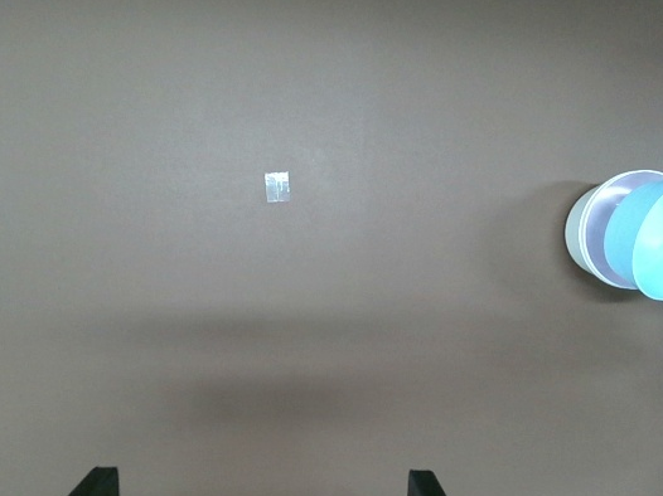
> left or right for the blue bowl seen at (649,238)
right
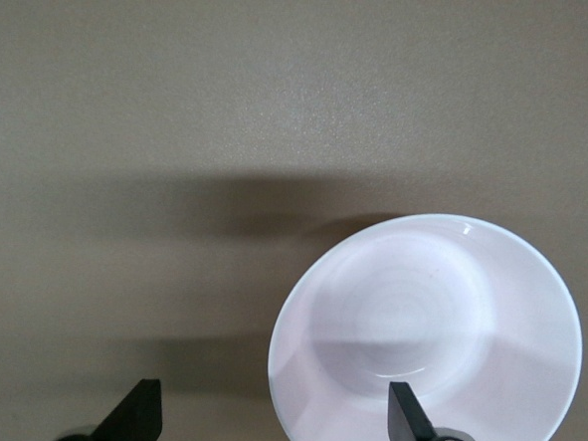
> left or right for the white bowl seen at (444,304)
right
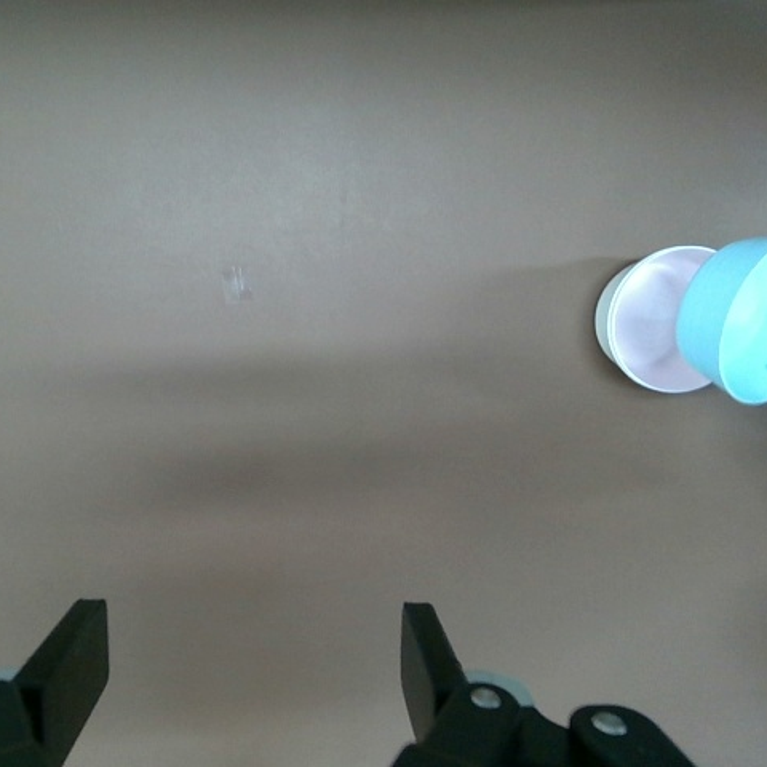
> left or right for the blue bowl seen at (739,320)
right
